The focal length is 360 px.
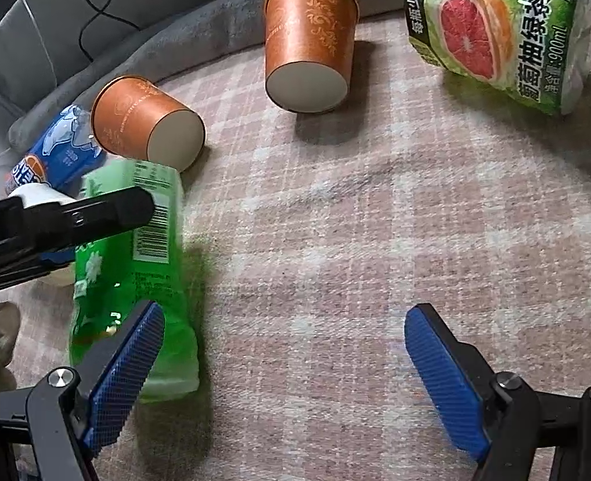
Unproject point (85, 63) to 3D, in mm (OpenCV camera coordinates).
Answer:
(-279, -230, 370)

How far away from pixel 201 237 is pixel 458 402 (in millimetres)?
176

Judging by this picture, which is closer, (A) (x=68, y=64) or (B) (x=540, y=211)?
(B) (x=540, y=211)

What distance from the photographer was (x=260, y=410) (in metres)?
0.152

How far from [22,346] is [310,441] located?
10.89 inches

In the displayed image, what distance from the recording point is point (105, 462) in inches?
6.55

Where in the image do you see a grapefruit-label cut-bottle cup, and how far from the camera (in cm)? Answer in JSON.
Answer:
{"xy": [505, 24], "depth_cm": 11.5}

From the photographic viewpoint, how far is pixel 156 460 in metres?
0.157

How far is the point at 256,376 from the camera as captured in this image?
16.1cm

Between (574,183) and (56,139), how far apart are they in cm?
39.7

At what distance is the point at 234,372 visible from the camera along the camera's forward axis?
165mm

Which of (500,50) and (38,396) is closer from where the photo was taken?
(38,396)

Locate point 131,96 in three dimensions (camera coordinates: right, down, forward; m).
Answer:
(-0.120, -0.104, 0.226)

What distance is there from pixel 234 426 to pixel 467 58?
0.699ft

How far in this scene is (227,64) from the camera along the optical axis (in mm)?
299

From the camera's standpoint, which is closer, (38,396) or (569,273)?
(38,396)

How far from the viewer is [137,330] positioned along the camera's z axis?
0.094 metres

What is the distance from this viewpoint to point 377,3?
230 millimetres
